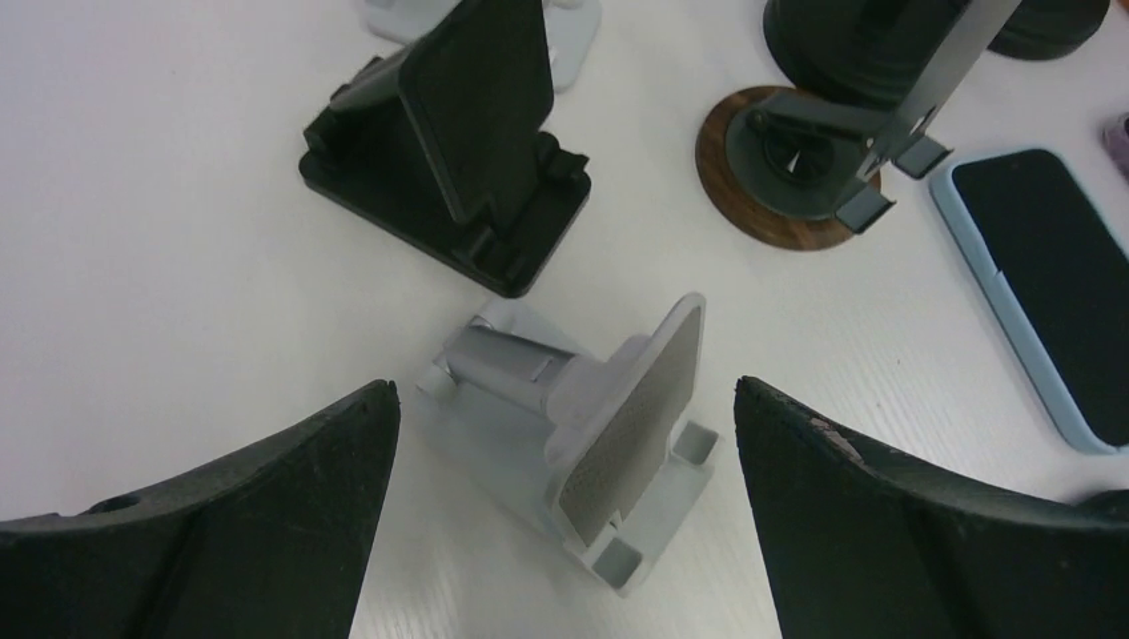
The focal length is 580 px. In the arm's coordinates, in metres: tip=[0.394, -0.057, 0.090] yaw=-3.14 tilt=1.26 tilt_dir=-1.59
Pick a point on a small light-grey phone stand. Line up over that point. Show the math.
Small light-grey phone stand: at (626, 426)
Spot straight below the gripper: (564, 397)
Error right in the picture ~ 0.014 m
Error up in the picture ~ -0.010 m
Picture right, in the arm's axes = (cos(yaw), sin(yaw)) = (cos(-3.14), sin(-3.14)) = (-1.000, -0.002)
Picture up, in the arm's axes = (-sin(yaw), cos(yaw)) = (0.002, -1.000)
Move = error right * picture right + error up * picture up = 0.014 * (-1.000, -0.002) + (-0.010) * (0.002, -1.000) = (-0.014, 0.010) m
Goal = tip + move = (0.394, -0.057) + (-0.014, 0.010) = (0.380, -0.047) m
Length of the move = sqrt((-0.014)**2 + 0.010**2) = 0.017 m
Lined up before the move (within 0.02 m)? 0.017 < 0.02, so yes
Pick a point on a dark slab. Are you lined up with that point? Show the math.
Dark slab: at (479, 93)
Spot straight below the gripper: (564, 397)
Error right in the picture ~ -0.027 m
Error up in the picture ~ 0.096 m
Picture right, in the arm's axes = (cos(yaw), sin(yaw)) = (cos(-3.14), sin(-3.14)) = (-1.000, -0.002)
Picture up, in the arm's axes = (-sin(yaw), cos(yaw)) = (0.002, -1.000)
Move = error right * picture right + error up * picture up = -0.027 * (-1.000, -0.002) + 0.096 * (0.002, -1.000) = (0.027, -0.096) m
Goal = tip + move = (0.394, -0.057) + (0.027, -0.096) = (0.421, -0.153) m
Length of the move = sqrt(0.027**2 + (-0.096)**2) = 0.100 m
Lined up (within 0.02 m)? 0.100 >= 0.02, so no
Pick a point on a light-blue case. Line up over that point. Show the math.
Light-blue case: at (1052, 280)
Spot straight below the gripper: (564, 397)
Error right in the picture ~ 0.235 m
Error up in the picture ~ 0.078 m
Picture right, in the arm's axes = (cos(yaw), sin(yaw)) = (cos(-3.14), sin(-3.14)) = (-1.000, -0.002)
Picture up, in the arm's axes = (-sin(yaw), cos(yaw)) = (0.002, -1.000)
Move = error right * picture right + error up * picture up = 0.235 * (-1.000, -0.002) + 0.078 * (0.002, -1.000) = (-0.235, -0.078) m
Goal = tip + move = (0.394, -0.057) + (-0.235, -0.078) = (0.159, -0.135) m
Length of the move = sqrt((-0.235)**2 + (-0.078)**2) = 0.248 m
Lined up before the move (within 0.02 m)? 0.248 >= 0.02, so no
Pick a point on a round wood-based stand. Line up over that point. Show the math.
Round wood-based stand: at (799, 160)
Spot straight below the gripper: (564, 397)
Error right in the picture ~ 0.115 m
Error up in the picture ~ 0.132 m
Picture right, in the arm's axes = (cos(yaw), sin(yaw)) = (cos(-3.14), sin(-3.14)) = (-1.000, -0.002)
Picture up, in the arm's axes = (-sin(yaw), cos(yaw)) = (0.002, -1.000)
Move = error right * picture right + error up * picture up = 0.115 * (-1.000, -0.002) + 0.132 * (0.002, -1.000) = (-0.115, -0.132) m
Goal = tip + move = (0.394, -0.057) + (-0.115, -0.132) = (0.279, -0.189) m
Length of the move = sqrt((-0.115)**2 + (-0.132)**2) = 0.175 m
Lined up before the move (within 0.02 m)? 0.175 >= 0.02, so no
